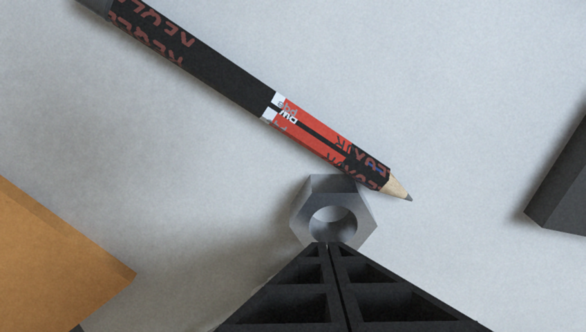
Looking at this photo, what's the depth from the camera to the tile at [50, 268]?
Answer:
4.9in
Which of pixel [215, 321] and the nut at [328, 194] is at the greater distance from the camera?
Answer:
pixel [215, 321]
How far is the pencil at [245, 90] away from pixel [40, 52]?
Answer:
2.6in
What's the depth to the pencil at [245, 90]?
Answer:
3.5in
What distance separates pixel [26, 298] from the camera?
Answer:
5.1in
